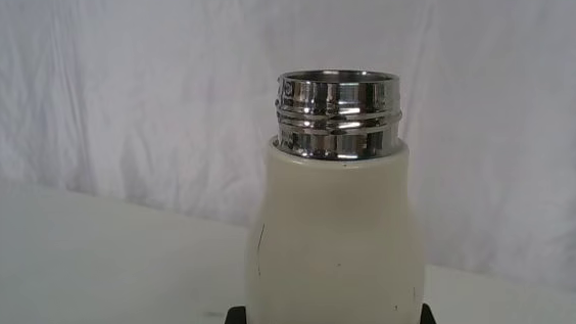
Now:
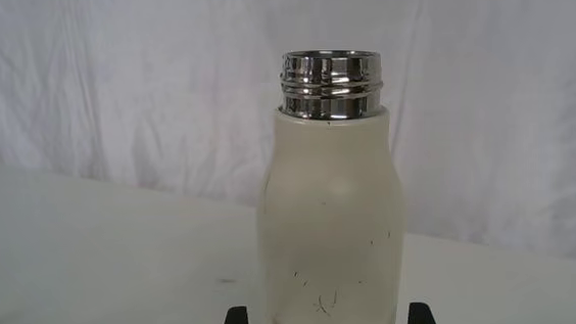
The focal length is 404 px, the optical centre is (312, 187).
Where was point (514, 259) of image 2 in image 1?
[527, 293]
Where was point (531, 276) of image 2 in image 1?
[547, 314]
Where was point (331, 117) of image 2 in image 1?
[338, 156]
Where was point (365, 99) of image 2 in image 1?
[379, 135]
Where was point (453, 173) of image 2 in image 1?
[461, 196]
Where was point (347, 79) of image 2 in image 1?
[358, 109]
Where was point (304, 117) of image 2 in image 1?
[305, 155]
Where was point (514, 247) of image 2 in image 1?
[524, 277]
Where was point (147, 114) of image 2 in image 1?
[137, 125]
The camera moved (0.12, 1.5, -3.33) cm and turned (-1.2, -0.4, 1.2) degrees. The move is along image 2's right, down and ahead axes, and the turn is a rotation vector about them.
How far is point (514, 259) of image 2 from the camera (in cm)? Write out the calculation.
Same point in image 1: (527, 293)
Lens distortion: small
With the camera's turn undone = (527, 293) rotated by (1.2, 0.4, -1.2) degrees = (532, 280)
Shift in y = 280 - 259 = 21 px
Pixels from centre = 280 - 187 = 93 px
Depth = (focal length × move down - pixels from centre × move ahead) / shift = (404 × 1.5 - 93 × (-3.33)) / 21 = (606 - (-309.69)) / 21 = 915.69 / 21 = 43.6 cm
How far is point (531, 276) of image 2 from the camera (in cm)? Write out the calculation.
Same point in image 1: (547, 314)
Lens distortion: small
With the camera's turn undone = (547, 314) rotated by (1.2, 0.4, -1.2) degrees = (552, 300)
Shift in y = 300 - 276 = 24 px
Pixels from centre = 300 - 187 = 113 px
Depth = (focal length × move down - pixels from centre × move ahead) / shift = (404 × 1.5 - 113 × (-3.33)) / 24 = (606 - (-376.29)) / 24 = 982.29 / 24 = 40.9 cm
